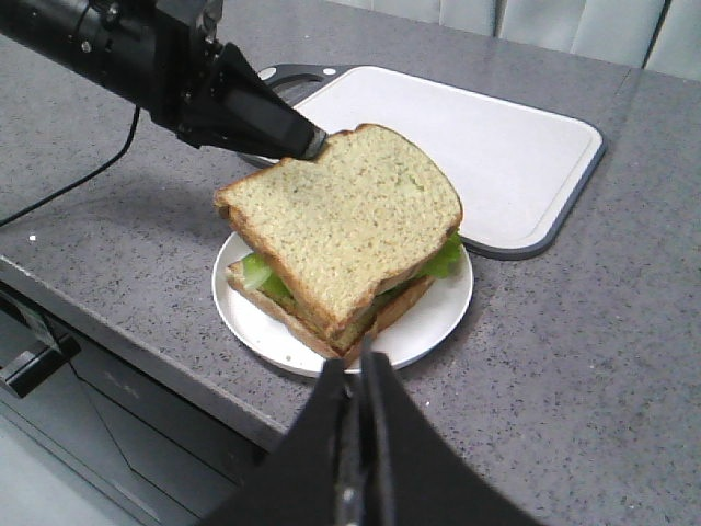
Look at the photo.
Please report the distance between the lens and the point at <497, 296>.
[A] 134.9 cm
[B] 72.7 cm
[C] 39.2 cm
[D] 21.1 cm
C
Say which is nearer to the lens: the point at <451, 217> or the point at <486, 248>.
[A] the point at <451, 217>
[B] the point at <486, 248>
A
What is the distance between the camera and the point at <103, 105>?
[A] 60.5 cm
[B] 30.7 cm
A
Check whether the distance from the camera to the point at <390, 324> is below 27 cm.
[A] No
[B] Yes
A
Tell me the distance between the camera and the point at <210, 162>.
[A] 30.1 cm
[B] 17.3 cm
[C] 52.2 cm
C
